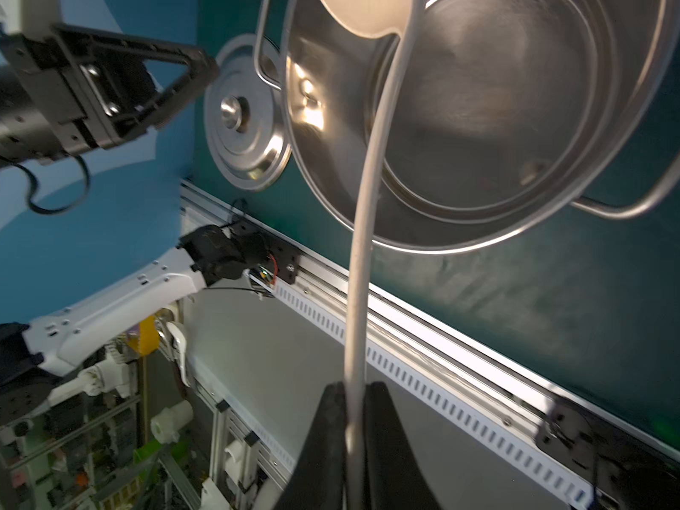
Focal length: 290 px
Compare the depth of the spot at (141,104) and the spoon located at (366,198); which is closer to the camera?
spoon located at (366,198)
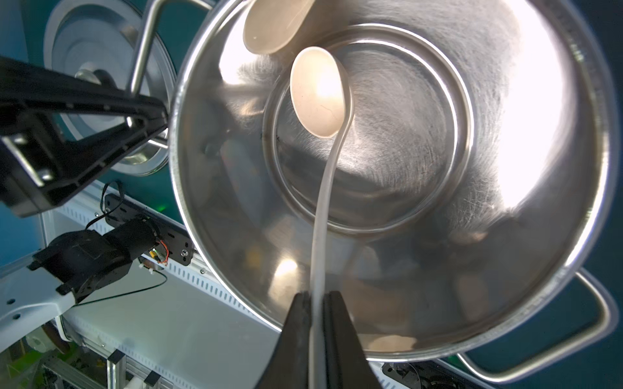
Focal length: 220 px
Compare the depth of the spot at (168,270) and the spot at (216,194); which is closer to the camera?
spot at (216,194)
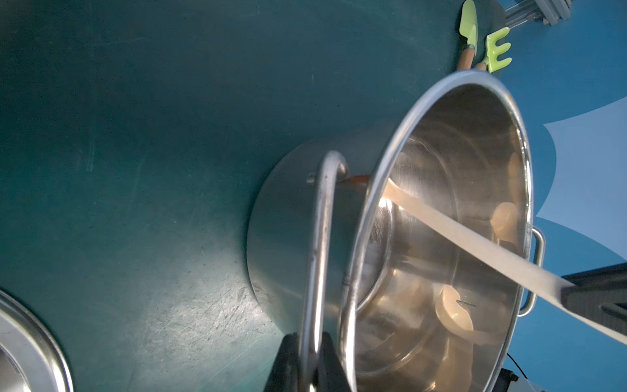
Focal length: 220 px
Compare the depth of the spot at (360,251) and the spot at (244,54); which is closer to the camera?
spot at (360,251)
